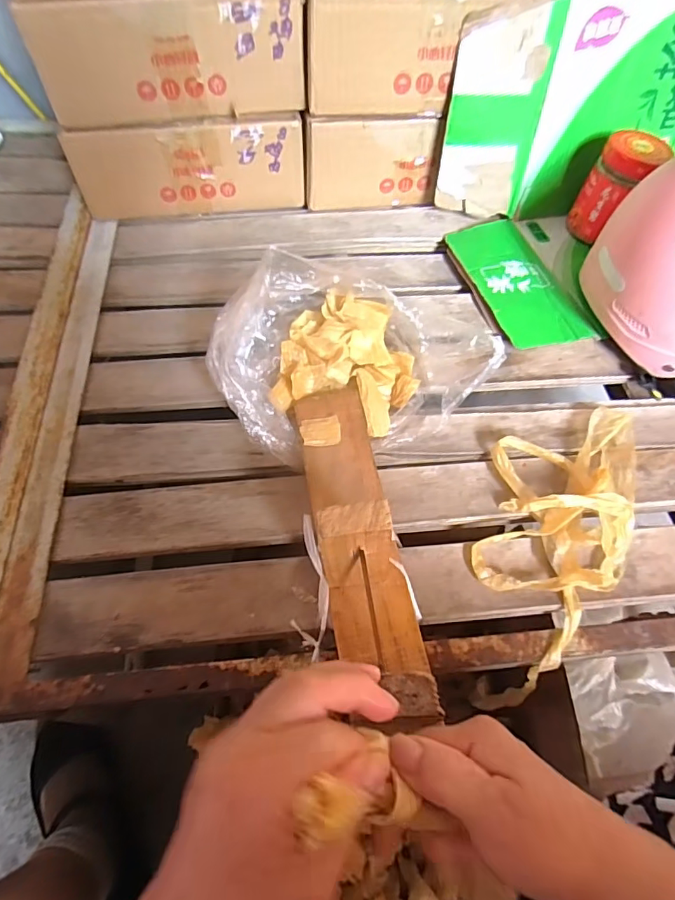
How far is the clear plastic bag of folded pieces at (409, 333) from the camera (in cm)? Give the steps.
Edge pixels: (213, 327), (447, 419)
Real size ≈ 23.1 cm
Apparent size = sqrt((447 - 213)^2 + (419 - 327)^2) = 251 px
Focal length ≈ 500 px
Depth = focal length * real size / apparent size = 500 * 23.1 / 251 = 46.0 cm
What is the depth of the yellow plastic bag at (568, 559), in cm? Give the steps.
Edge pixels: (516, 437), (516, 706)
Real size ≈ 21.8 cm
Apparent size = 706 - 437 = 269 px
Depth = focal length * real size / apparent size = 500 * 21.8 / 269 = 40.5 cm
